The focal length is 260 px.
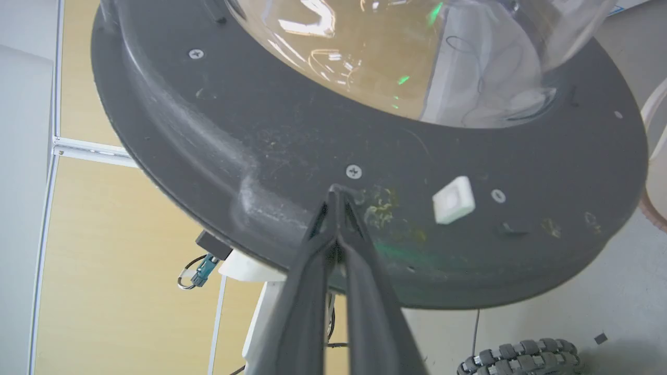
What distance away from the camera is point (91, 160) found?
0.73 metres

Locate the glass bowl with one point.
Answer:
[417,62]

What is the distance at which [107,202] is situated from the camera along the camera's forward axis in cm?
73.5
